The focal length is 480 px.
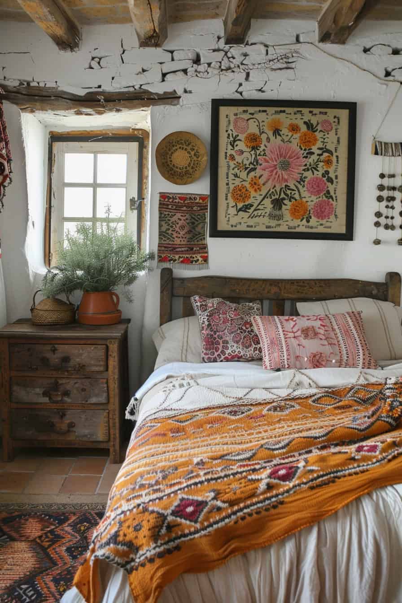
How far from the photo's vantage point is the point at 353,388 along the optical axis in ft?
6.46

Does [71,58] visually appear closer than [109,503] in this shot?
No

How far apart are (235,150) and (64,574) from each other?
2384 millimetres

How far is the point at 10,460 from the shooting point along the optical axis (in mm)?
2654

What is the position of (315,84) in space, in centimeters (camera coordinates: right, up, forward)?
(71, 134, 294)

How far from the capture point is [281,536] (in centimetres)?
111

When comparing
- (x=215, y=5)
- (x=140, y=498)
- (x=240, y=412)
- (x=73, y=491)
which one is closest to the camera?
(x=140, y=498)

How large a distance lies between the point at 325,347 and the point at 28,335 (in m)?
1.57

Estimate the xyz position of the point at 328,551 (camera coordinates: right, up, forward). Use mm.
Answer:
(298, -585, 1117)

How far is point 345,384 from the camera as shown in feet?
6.88

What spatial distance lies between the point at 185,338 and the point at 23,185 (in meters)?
1.45

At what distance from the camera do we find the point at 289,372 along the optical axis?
7.20 feet

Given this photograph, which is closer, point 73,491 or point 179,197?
point 73,491

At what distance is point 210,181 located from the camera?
9.73 ft

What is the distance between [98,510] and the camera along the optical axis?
2145 mm

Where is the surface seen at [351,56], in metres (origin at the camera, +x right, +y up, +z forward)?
(0.92, 1.50, 2.93)

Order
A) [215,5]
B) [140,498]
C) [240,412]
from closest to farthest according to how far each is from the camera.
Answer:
[140,498]
[240,412]
[215,5]

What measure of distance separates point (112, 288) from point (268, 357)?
1.17 meters

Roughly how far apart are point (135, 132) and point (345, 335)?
199 cm

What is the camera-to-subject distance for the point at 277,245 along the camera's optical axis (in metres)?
3.01

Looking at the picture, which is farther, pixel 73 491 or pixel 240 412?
pixel 73 491

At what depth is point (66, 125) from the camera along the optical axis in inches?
128

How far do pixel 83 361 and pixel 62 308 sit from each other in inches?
14.7
